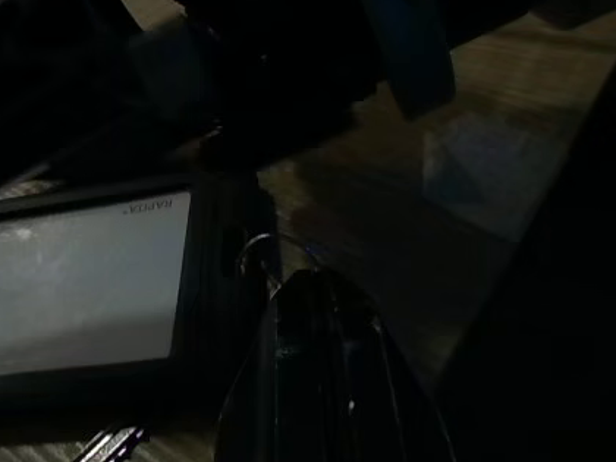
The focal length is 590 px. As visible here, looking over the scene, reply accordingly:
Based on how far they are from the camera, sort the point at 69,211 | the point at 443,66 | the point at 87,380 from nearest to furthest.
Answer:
the point at 443,66 → the point at 87,380 → the point at 69,211

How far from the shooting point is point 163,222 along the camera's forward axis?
0.485 ft

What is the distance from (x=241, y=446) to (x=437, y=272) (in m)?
0.084

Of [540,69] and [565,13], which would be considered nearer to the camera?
[565,13]

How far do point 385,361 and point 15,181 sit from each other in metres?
0.070

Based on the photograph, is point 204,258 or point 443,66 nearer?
point 443,66

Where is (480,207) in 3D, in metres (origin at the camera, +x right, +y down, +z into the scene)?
(0.045, -0.006, 0.153)

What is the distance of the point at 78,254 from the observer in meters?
0.146

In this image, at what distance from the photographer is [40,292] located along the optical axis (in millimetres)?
141

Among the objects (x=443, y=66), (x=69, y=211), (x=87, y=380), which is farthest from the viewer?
(x=69, y=211)

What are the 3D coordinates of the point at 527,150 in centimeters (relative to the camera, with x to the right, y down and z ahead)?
(6.1, -2.3, 16.5)

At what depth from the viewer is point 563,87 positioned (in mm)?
181

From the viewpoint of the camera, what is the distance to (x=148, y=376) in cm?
12.0

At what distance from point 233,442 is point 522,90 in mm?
151

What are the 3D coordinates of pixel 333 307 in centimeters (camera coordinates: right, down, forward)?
(0.4, 1.1, 8.7)

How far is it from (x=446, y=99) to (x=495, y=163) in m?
0.066

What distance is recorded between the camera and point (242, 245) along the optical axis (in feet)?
0.468

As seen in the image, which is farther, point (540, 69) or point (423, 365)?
point (540, 69)

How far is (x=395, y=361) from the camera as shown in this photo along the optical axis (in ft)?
0.253

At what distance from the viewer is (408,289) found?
0.139m

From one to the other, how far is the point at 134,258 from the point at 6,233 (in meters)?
0.044

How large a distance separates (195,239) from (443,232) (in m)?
0.062

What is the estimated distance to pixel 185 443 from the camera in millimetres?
120
